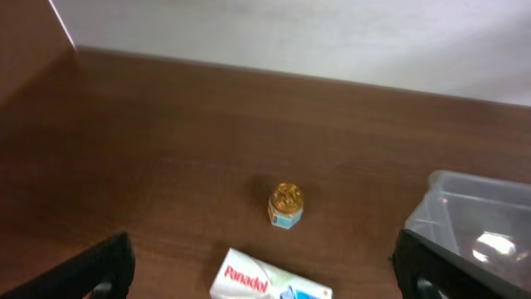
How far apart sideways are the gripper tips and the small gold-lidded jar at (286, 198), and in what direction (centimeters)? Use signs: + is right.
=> 2.5
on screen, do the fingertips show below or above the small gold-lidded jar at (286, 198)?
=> Below.
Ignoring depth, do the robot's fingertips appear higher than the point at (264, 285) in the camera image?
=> Yes.
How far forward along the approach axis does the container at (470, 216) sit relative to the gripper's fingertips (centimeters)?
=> 19.8
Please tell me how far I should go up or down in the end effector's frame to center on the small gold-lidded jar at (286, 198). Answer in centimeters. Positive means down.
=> 12.7
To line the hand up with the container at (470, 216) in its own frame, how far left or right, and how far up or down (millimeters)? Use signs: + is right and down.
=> [261, 153]
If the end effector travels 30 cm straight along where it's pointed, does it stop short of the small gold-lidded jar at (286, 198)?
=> No.
